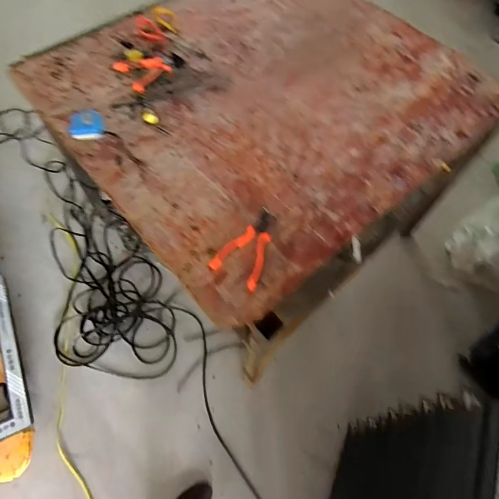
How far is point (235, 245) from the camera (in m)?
0.713
